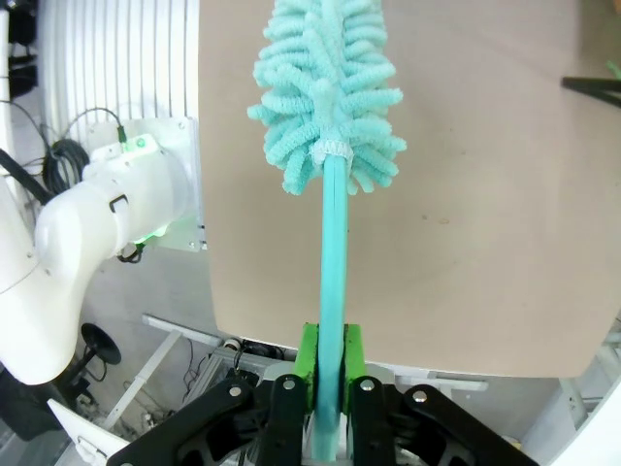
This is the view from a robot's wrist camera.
Of the handle pinched tight there near (330, 352) and point (92, 51), the lower depth value goes to the handle pinched tight there near (330, 352).
The Euclidean distance from the handle pinched tight there near (330, 352) to point (209, 249) measures 369 mm.
The image puts point (492, 113) at a depth of 293 mm.
Relative to point (473, 451), point (154, 69) is further back by 405 mm.
Point (201, 408) appears at a camera distance of 95 mm.
Relative to the camera, point (469, 59) sits at a depth of 278 mm.
Measured point to point, point (92, 51) and point (473, 451) are 712 mm apart.
